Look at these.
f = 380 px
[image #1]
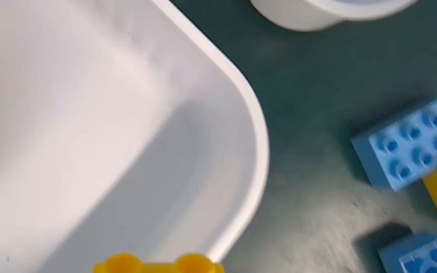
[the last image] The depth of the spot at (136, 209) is 0.220 m.
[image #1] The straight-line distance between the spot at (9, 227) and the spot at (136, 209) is 0.072 m.
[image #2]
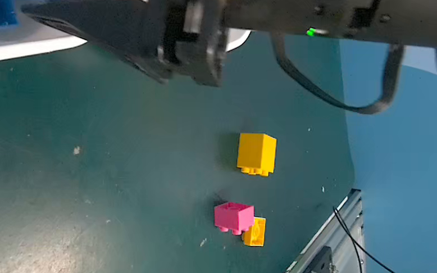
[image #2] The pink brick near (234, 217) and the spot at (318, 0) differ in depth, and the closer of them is the spot at (318, 0).
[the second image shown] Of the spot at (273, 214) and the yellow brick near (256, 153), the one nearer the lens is the yellow brick near (256, 153).
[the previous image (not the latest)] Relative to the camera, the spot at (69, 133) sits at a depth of 0.210 m.
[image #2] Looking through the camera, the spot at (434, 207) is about 0.786 m away.
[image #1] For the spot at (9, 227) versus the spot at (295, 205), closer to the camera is the spot at (9, 227).
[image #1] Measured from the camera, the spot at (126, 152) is 0.219 m away.
